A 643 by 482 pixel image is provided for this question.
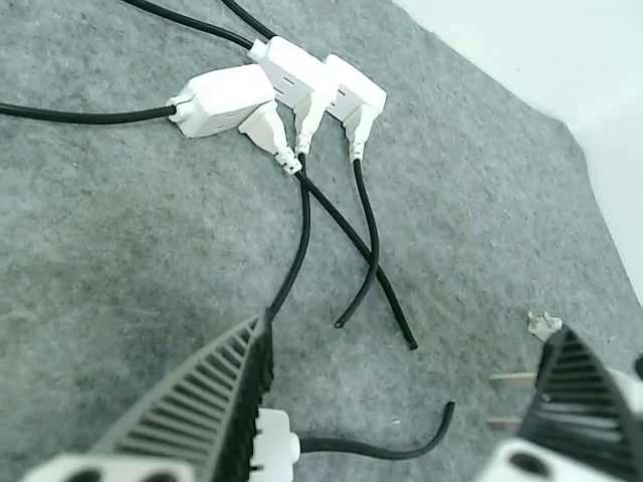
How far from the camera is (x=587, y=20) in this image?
0.530 m

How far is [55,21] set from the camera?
207mm

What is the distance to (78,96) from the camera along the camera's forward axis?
0.652 feet

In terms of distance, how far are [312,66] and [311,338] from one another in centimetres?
15.9

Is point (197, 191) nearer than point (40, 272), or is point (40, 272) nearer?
point (40, 272)

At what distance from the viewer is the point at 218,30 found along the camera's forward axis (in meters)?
0.266

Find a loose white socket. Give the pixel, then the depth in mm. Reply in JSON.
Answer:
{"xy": [271, 443], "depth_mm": 169}

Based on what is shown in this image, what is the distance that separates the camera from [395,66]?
1.353 ft

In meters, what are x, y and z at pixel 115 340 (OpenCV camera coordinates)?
(-0.075, 0.037, 0.167)

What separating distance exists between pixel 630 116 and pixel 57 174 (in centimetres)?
75.3

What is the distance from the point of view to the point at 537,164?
0.549 meters

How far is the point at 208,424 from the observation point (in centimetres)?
8.2

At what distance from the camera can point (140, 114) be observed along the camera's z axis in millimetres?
201

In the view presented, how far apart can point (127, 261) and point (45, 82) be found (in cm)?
8.5

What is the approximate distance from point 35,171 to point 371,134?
0.228 metres

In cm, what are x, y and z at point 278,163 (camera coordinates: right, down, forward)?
(-2.3, -4.5, 26.0)

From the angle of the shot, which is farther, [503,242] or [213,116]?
[503,242]

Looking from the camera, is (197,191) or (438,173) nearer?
(197,191)
